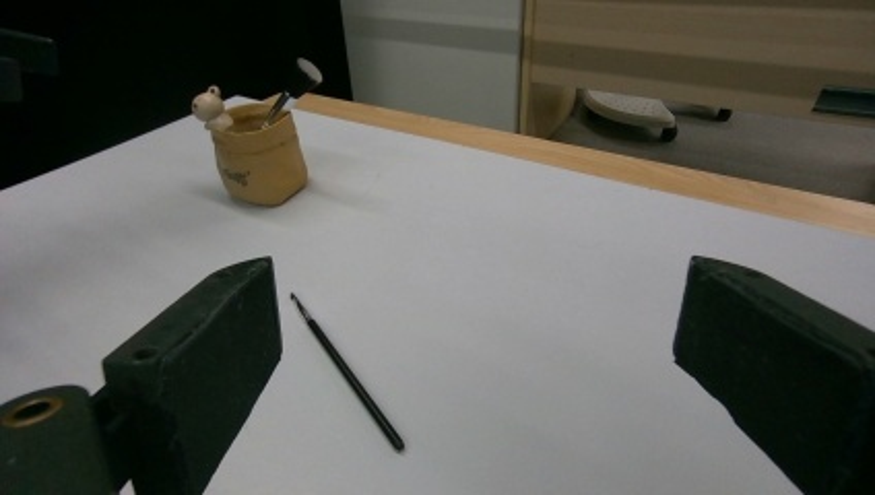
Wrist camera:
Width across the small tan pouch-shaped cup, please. Around 77 millimetres.
